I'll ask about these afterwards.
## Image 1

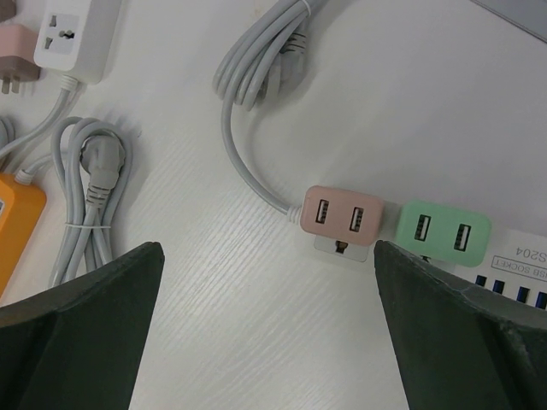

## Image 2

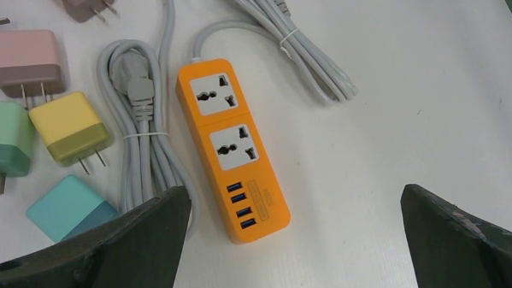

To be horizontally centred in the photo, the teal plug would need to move right.
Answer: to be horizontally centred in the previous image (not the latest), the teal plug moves left.
